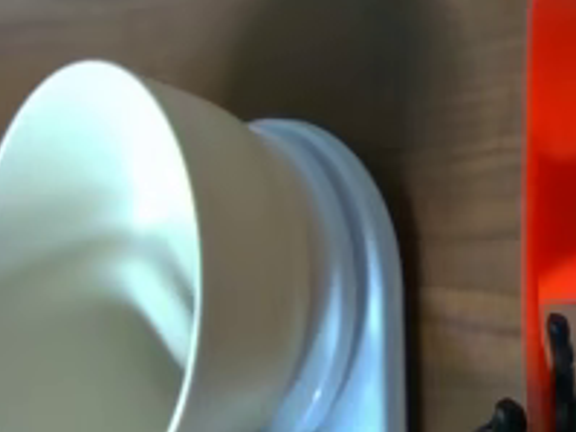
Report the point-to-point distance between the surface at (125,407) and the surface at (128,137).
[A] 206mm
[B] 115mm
[B] 115mm
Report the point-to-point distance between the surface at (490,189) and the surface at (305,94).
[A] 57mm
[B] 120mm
[B] 120mm
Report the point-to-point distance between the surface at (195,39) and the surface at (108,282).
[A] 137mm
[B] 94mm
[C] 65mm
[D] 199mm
[A] 137mm
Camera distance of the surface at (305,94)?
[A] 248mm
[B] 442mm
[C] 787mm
[B] 442mm
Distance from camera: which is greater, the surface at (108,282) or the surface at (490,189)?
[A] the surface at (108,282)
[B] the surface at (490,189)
[A] the surface at (108,282)
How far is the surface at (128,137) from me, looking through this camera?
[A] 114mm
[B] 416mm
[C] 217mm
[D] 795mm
[B] 416mm
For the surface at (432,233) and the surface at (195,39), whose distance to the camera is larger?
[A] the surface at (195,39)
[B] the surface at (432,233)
[A] the surface at (195,39)
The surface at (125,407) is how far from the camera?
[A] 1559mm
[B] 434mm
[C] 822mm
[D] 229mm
[B] 434mm
